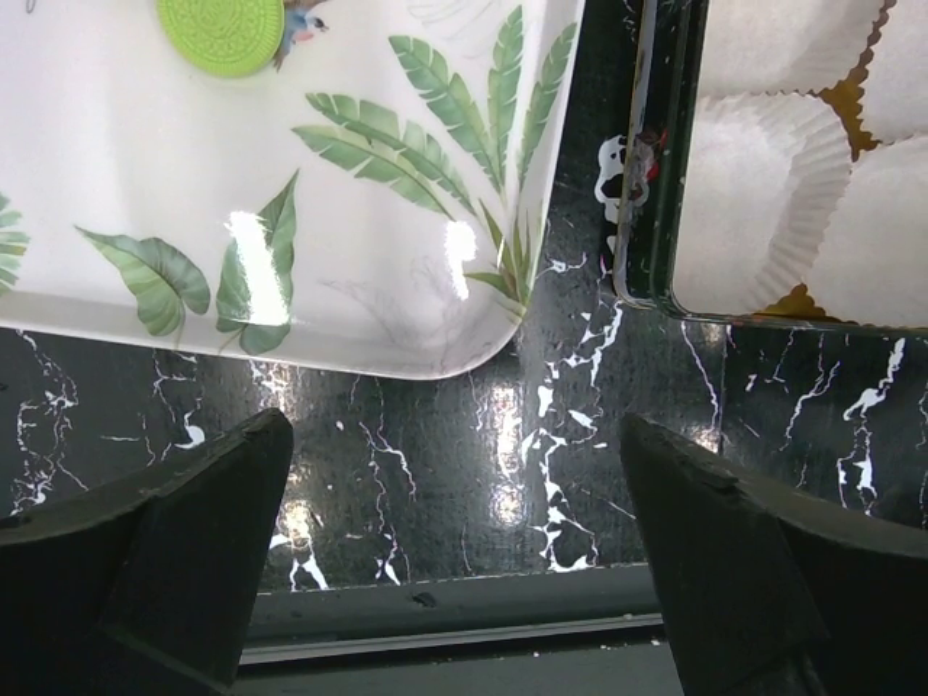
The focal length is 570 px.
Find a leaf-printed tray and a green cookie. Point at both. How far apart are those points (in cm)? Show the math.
Leaf-printed tray: at (363, 202), depth: about 23.1 cm
Green cookie: at (221, 29), depth: about 20.4 cm
Difference across the image: about 7.3 cm
Depth difference = 23.1 - 20.4 = 2.7 cm
Total distance = sqrt(difference across the image^2 + depth difference^2) = sqrt(7.3^2 + 2.7^2) = 7.8 cm
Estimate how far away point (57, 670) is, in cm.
6.6
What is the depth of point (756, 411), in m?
0.269
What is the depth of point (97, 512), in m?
0.078
